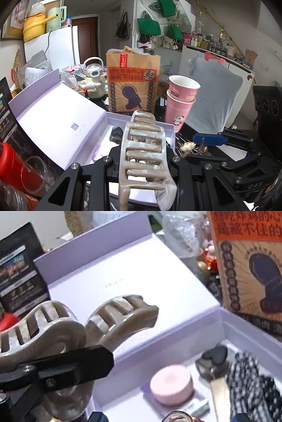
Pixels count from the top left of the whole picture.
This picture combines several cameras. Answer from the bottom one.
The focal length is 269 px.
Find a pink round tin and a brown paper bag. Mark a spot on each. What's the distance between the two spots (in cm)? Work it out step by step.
Pink round tin: at (171, 384), depth ≈ 30.4 cm
Brown paper bag: at (271, 258), depth ≈ 27.3 cm
Difference in the image plane ≈ 18.1 cm
Depth difference = 30.4 − 27.3 = 3.1 cm
Distance = √(difference in the image plane² + depth difference²) = √(18.1² + 3.1²) = 18.4 cm
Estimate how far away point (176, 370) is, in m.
0.320
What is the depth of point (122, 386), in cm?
36.0
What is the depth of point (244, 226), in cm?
26.9
